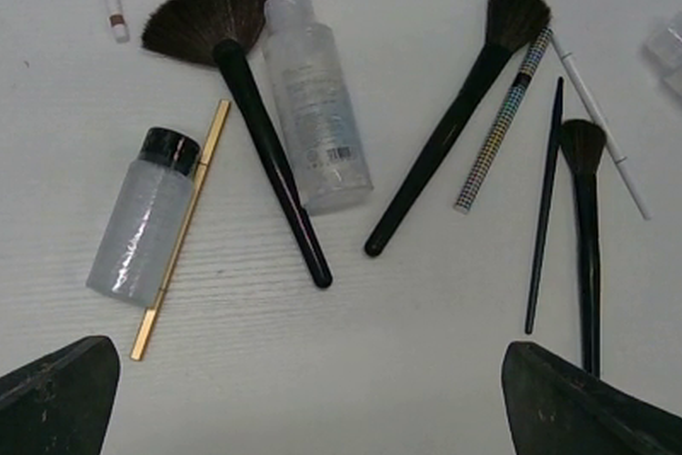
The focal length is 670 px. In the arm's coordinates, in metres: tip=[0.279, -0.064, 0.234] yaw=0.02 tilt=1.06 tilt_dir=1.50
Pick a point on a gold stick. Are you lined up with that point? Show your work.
Gold stick: at (179, 232)
Where the gripper would land if lowered straight down: (259, 373)
Error right in the image ~ -0.045 m
Error up in the image ~ 0.073 m
Image right, in the arm's axes = (cos(yaw), sin(yaw)) = (cos(0.02), sin(0.02)) = (1.000, 0.020)
Image up, in the arm's axes = (-sin(yaw), cos(yaw)) = (-0.020, 1.000)
Move = error right * image right + error up * image up = -0.045 * (1.000, 0.020) + 0.073 * (-0.020, 1.000) = (-0.046, 0.072) m
Target = tip + move = (0.279, -0.064) + (-0.046, 0.072) = (0.233, 0.008) m
Length of the move = sqrt((-0.046)**2 + 0.072**2) = 0.085 m
Lined up (within 0.02 m)? 0.085 >= 0.02, so no
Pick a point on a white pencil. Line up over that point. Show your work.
White pencil: at (619, 159)
Where the gripper would land if lowered straight down: (259, 373)
Error right in the image ~ 0.218 m
Error up in the image ~ 0.133 m
Image right, in the arm's axes = (cos(yaw), sin(yaw)) = (cos(0.02), sin(0.02)) = (1.000, 0.020)
Image up, in the arm's axes = (-sin(yaw), cos(yaw)) = (-0.020, 1.000)
Move = error right * image right + error up * image up = 0.218 * (1.000, 0.020) + 0.133 * (-0.020, 1.000) = (0.215, 0.137) m
Target = tip + move = (0.279, -0.064) + (0.215, 0.137) = (0.494, 0.073) m
Length of the move = sqrt(0.215**2 + 0.137**2) = 0.255 m
Lined up before the move (within 0.02 m)? 0.255 >= 0.02, so no
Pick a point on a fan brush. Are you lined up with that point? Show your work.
Fan brush: at (253, 113)
Where the gripper would land if lowered straight down: (259, 373)
Error right in the image ~ -0.008 m
Error up in the image ~ 0.141 m
Image right, in the arm's axes = (cos(yaw), sin(yaw)) = (cos(0.02), sin(0.02)) = (1.000, 0.020)
Image up, in the arm's axes = (-sin(yaw), cos(yaw)) = (-0.020, 1.000)
Move = error right * image right + error up * image up = -0.008 * (1.000, 0.020) + 0.141 * (-0.020, 1.000) = (-0.011, 0.141) m
Target = tip + move = (0.279, -0.064) + (-0.011, 0.141) = (0.268, 0.077) m
Length of the move = sqrt((-0.011)**2 + 0.141**2) = 0.141 m
Lined up (within 0.02 m)? 0.141 >= 0.02, so no
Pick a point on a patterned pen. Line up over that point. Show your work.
Patterned pen: at (503, 121)
Where the gripper would land if lowered straight down: (259, 373)
Error right in the image ~ 0.140 m
Error up in the image ~ 0.150 m
Image right, in the arm's axes = (cos(yaw), sin(yaw)) = (cos(0.02), sin(0.02)) = (1.000, 0.020)
Image up, in the arm's axes = (-sin(yaw), cos(yaw)) = (-0.020, 1.000)
Move = error right * image right + error up * image up = 0.140 * (1.000, 0.020) + 0.150 * (-0.020, 1.000) = (0.137, 0.153) m
Target = tip + move = (0.279, -0.064) + (0.137, 0.153) = (0.416, 0.089) m
Length of the move = sqrt(0.137**2 + 0.153**2) = 0.205 m
Lined up before the move (within 0.02 m)? 0.205 >= 0.02, so no
